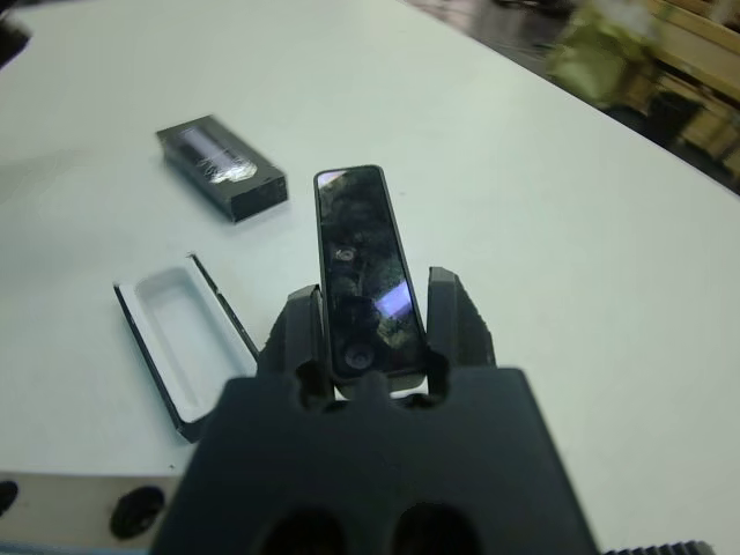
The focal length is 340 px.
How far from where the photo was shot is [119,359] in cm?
19.9

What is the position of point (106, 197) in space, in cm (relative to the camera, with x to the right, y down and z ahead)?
(-22.0, -8.0, 27.2)

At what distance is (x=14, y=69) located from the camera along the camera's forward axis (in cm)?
37.5

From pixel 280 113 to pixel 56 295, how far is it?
0.278 metres

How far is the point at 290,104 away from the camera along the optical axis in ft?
1.296

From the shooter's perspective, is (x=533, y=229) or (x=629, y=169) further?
(x=629, y=169)

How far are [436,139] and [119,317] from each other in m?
0.347

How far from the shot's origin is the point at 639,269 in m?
0.305

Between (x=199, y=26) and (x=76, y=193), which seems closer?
(x=76, y=193)

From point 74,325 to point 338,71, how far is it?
0.434 meters

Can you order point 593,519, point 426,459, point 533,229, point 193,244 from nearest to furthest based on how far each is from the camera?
point 426,459 → point 593,519 → point 193,244 → point 533,229

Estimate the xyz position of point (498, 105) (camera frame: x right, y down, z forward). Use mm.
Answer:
(159, -261, 468)

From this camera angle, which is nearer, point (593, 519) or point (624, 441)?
point (593, 519)

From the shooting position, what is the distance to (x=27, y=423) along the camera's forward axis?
0.172 m

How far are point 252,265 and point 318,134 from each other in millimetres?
190

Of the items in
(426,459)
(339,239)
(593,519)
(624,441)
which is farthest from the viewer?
(624,441)

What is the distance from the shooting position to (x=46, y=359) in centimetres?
19.3

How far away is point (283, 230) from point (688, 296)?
1.147 feet

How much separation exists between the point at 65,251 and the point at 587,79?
2.454m

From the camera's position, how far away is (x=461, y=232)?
0.992ft

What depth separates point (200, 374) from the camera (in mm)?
195

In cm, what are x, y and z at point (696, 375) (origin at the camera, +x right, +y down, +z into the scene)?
(23.0, 5.7, 24.7)

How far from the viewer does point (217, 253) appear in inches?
9.98
